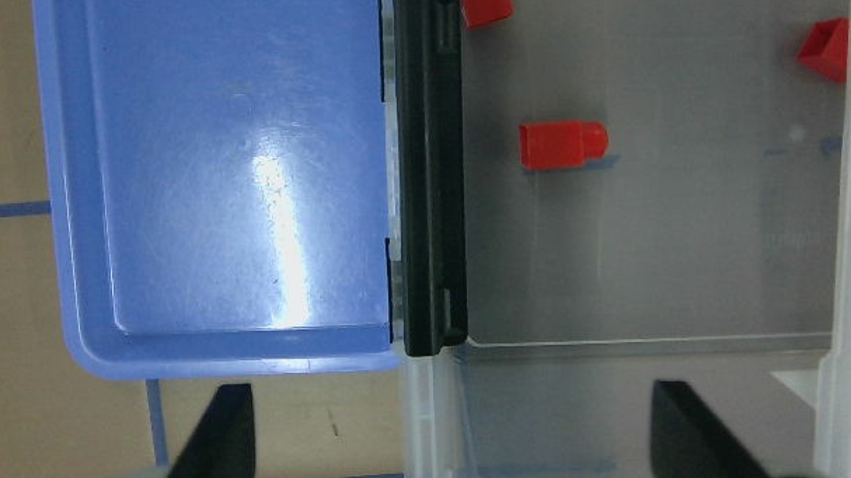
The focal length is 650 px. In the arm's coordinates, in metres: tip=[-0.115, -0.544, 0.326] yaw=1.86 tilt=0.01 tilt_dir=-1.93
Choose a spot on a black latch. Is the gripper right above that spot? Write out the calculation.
Black latch: at (425, 9)
Where the gripper would land: (434, 242)
Offset right in the image ≈ -0.003 m
Offset up in the image ≈ 0.112 m
Image right, in the arm's axes = (cos(yaw), sin(yaw)) = (cos(1.86), sin(1.86)) = (-0.285, 0.958)
Image up, in the arm's axes = (-sin(yaw), cos(yaw)) = (-0.958, -0.285)
Move = offset right × image right + offset up × image up = -0.003 × (-0.285, 0.958) + 0.112 × (-0.958, -0.285) = (-0.106, -0.035) m
Target = tip + move = (-0.115, -0.544) + (-0.106, -0.035) = (-0.221, -0.579) m
Length of the move = √((-0.106)² + (-0.035)²) = 0.112 m
Lined up (within 0.02 m)? 0.112 ≥ 0.02, so no
